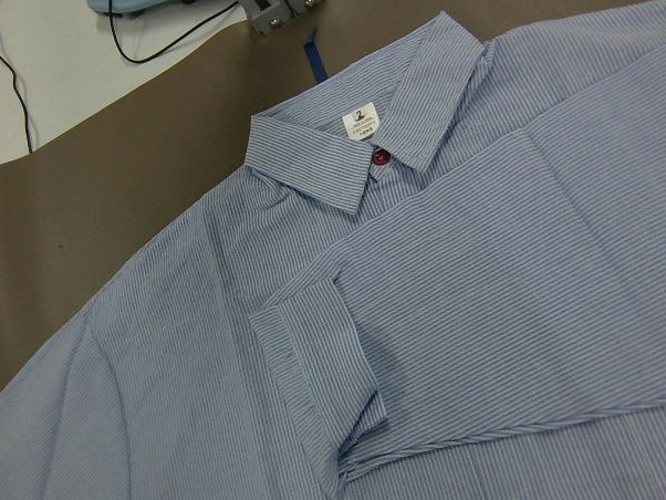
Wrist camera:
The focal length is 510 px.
**Question:** Which is closer: pixel (230, 217), pixel (467, 434)?
Options: pixel (230, 217) | pixel (467, 434)
**Answer:** pixel (467, 434)

**Question:** Looking at this photo, would you say pixel (307, 11) is nearer to the camera than pixel (487, 322)?
Options: No | Yes
**Answer:** No

**Question:** which is deeper pixel (125, 209) or pixel (123, 489)
Options: pixel (125, 209) | pixel (123, 489)
**Answer:** pixel (125, 209)

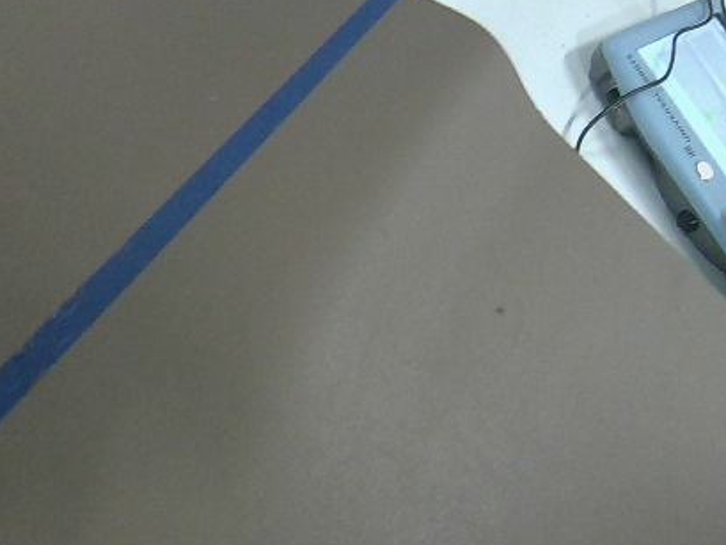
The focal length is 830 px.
**Question:** Which is closer: pixel (451, 451), pixel (160, 389)?
Options: pixel (160, 389) | pixel (451, 451)
**Answer:** pixel (160, 389)

**Question:** Looking at this photo, would you say pixel (272, 93) is nearer to the camera than pixel (52, 481)?
Options: No | Yes
**Answer:** No

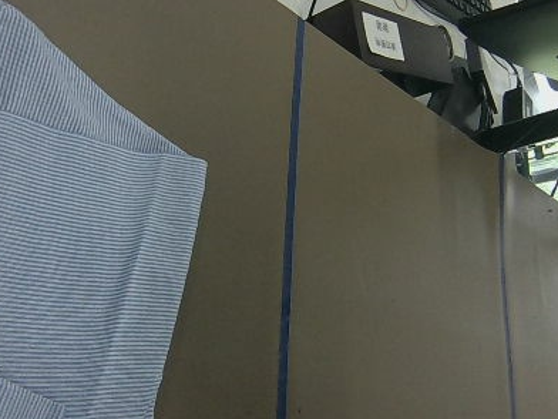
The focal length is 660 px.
**Question:** Which is closer: pixel (553, 277), pixel (37, 357)?
Options: pixel (37, 357) | pixel (553, 277)
**Answer:** pixel (37, 357)

**Question:** Looking at this photo, would you say pixel (296, 137) is nearer to the camera than pixel (6, 198)?
Options: No | Yes
**Answer:** No

